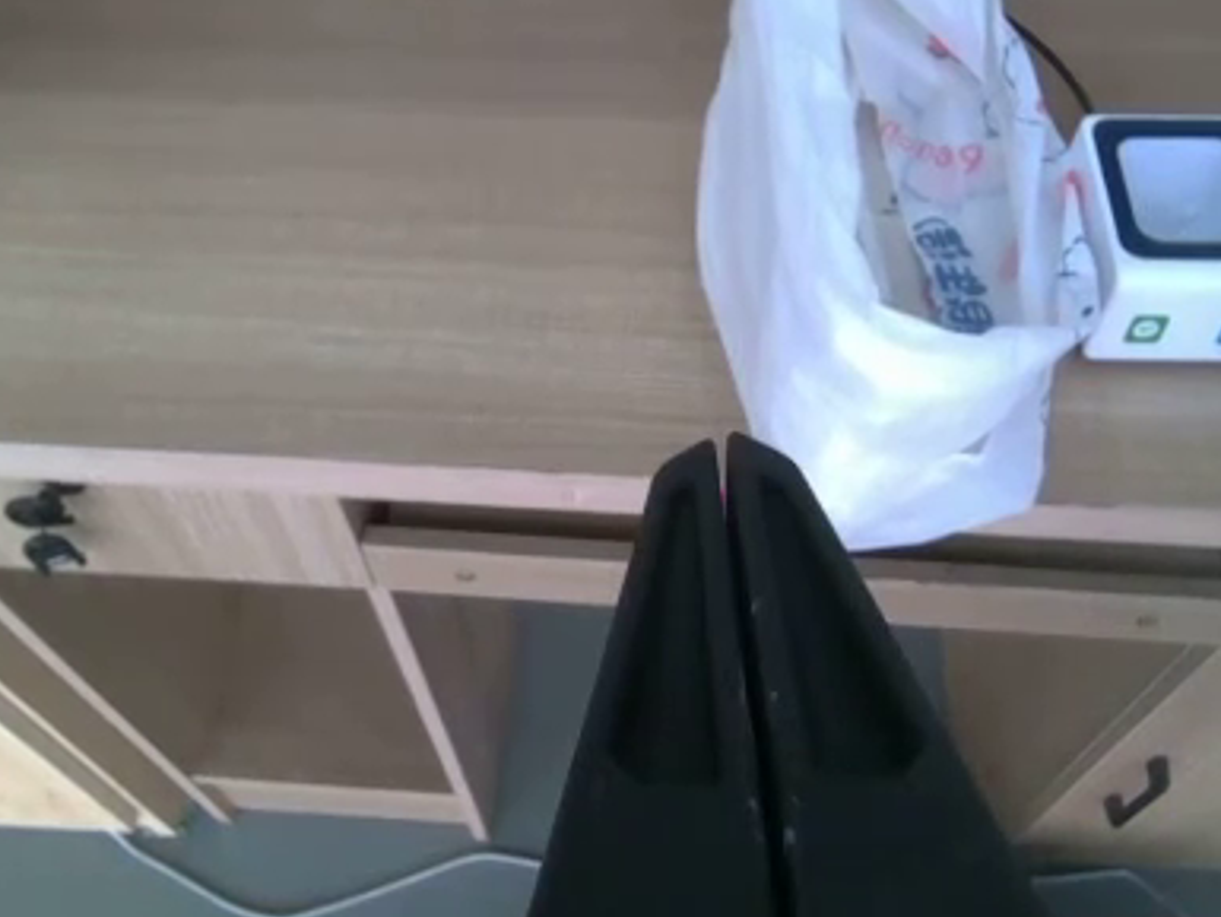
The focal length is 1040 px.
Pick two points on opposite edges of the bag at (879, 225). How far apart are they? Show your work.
Physical span ≈ 18.7 cm
Endpoints: (703, 271), (1062, 178)
Span in the image = √((1062 - 703)² + (271 - 178)²) = 371 px
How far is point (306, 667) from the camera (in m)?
1.077
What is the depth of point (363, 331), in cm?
52.8
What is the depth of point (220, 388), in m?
0.508
